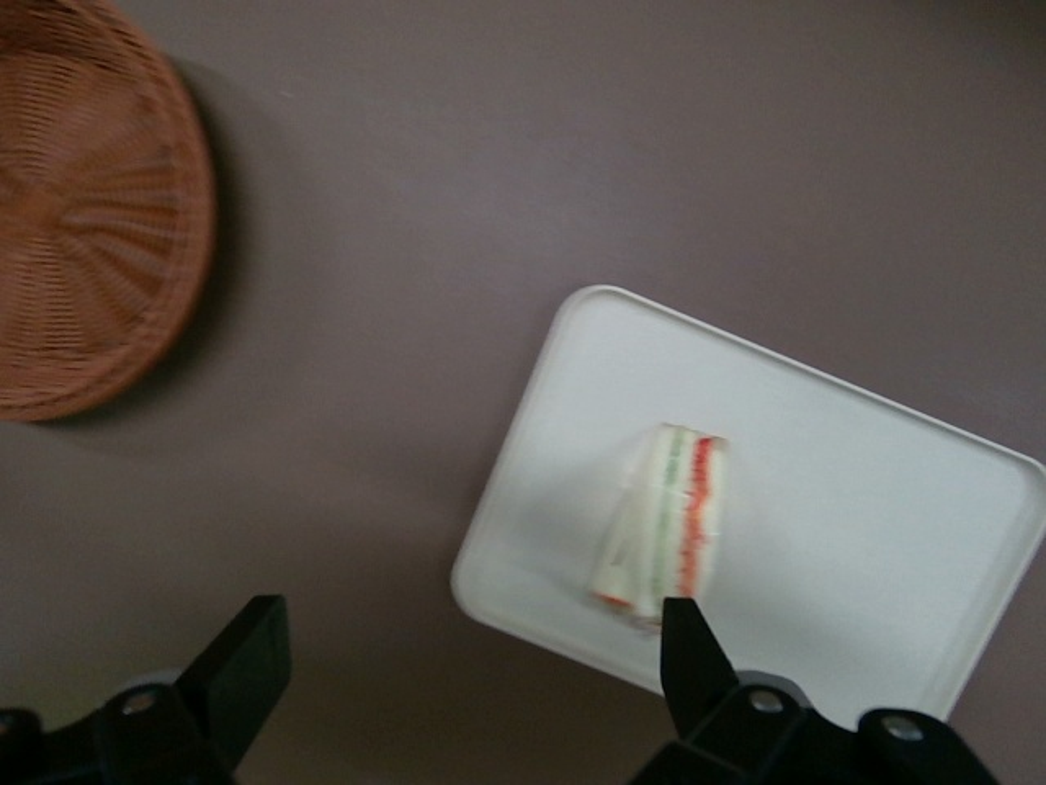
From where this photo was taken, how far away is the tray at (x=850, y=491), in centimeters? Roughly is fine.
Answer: About 45 centimeters
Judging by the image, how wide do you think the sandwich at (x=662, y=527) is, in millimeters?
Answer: About 76 millimeters
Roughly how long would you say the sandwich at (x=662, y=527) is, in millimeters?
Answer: About 145 millimeters
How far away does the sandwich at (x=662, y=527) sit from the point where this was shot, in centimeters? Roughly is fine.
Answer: About 46 centimeters
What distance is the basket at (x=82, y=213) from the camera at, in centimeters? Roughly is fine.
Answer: About 45 centimeters
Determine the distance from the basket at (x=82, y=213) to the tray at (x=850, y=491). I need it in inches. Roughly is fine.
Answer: About 23 inches
